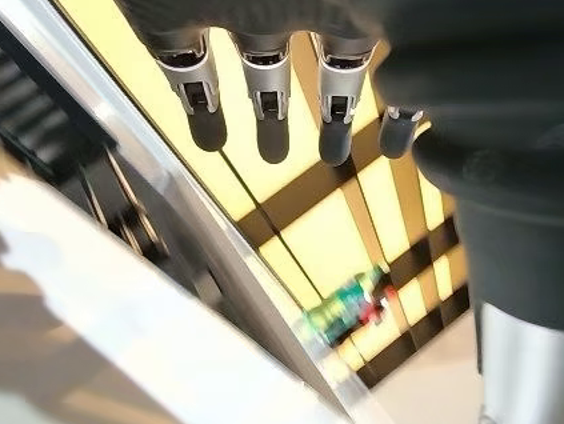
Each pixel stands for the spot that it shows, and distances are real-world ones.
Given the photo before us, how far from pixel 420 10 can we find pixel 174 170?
1.963ft

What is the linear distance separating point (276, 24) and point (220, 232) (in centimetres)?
45.2

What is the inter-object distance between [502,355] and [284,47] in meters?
0.11

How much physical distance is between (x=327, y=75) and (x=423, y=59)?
9.3 centimetres

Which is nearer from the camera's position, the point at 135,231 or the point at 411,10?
the point at 411,10

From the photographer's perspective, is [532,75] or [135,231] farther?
[135,231]

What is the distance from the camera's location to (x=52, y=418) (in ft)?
0.52

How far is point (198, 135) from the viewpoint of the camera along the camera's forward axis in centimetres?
16.4

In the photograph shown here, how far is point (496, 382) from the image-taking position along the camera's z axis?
0.09 metres

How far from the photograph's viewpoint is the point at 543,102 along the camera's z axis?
0.177 feet

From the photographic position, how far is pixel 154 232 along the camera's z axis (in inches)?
14.70

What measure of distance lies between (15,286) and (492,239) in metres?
0.20

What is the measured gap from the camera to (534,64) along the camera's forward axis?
5.2 centimetres

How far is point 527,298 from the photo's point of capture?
7.5cm

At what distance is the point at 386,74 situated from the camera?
2.70 inches

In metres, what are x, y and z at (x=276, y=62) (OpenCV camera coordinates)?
(-0.002, -0.050, 0.143)

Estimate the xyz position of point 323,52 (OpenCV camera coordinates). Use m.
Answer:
(0.014, -0.054, 0.144)

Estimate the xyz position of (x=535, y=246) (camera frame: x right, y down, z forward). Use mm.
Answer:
(42, 6, 68)

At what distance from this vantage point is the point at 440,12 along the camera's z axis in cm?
5.6

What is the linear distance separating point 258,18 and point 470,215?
5.4 cm
